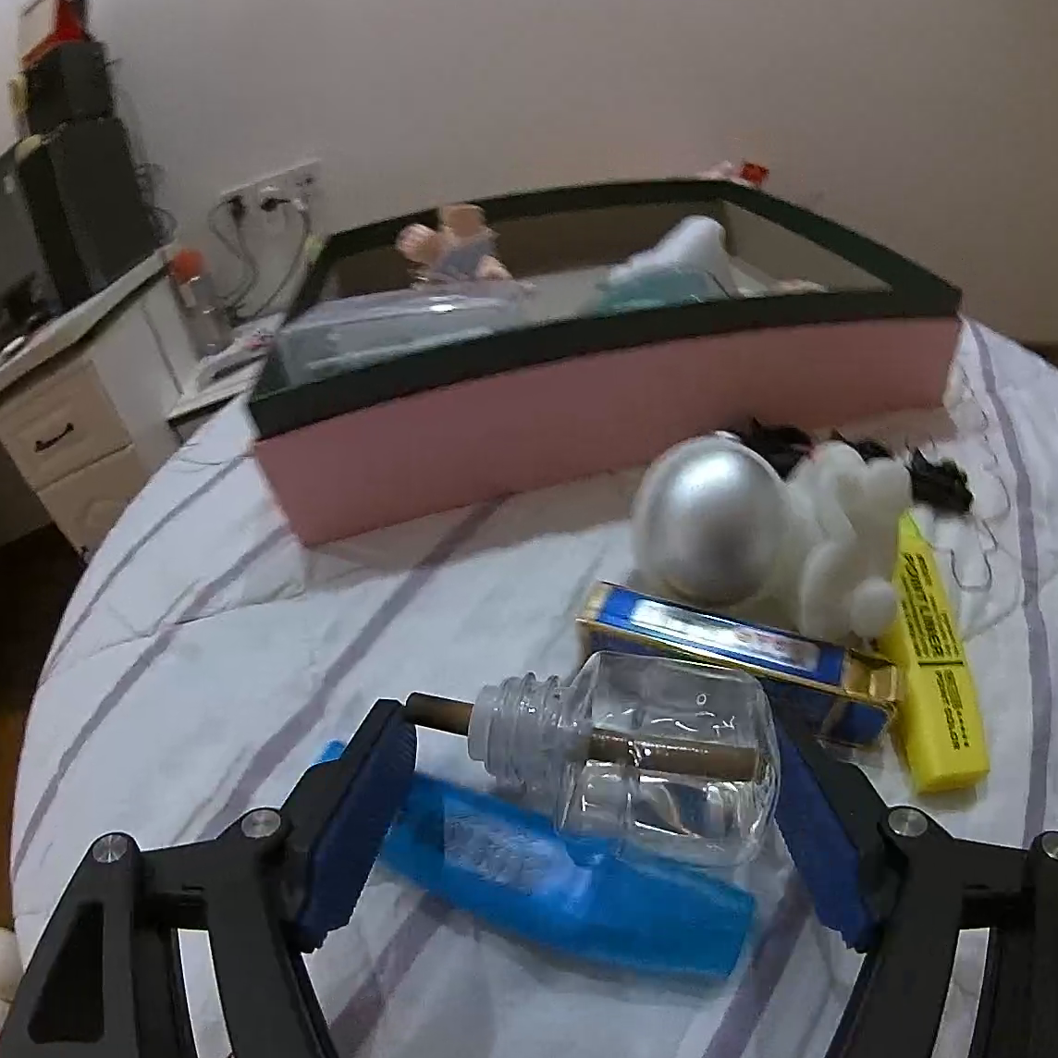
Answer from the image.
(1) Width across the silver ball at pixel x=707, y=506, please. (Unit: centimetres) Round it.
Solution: 4cm
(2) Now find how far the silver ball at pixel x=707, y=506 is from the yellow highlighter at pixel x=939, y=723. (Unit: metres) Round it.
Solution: 0.08m
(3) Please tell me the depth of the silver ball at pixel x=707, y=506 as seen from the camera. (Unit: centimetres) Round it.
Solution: 13cm
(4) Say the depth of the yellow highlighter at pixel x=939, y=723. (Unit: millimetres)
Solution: 113mm
